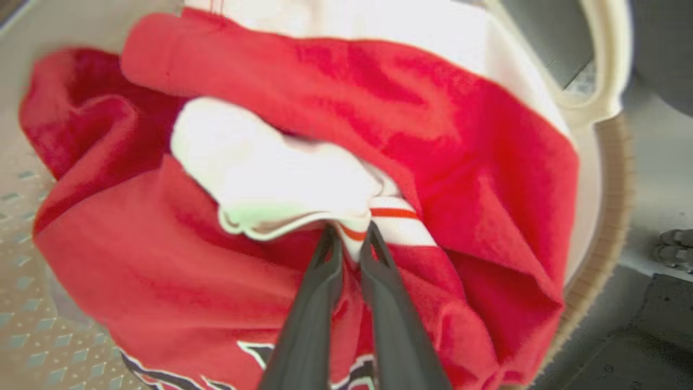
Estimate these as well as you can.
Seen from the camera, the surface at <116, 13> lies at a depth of 10.4 cm.
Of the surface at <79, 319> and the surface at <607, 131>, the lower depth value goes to the surface at <607, 131>.
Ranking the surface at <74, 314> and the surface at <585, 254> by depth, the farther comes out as the surface at <74, 314>.
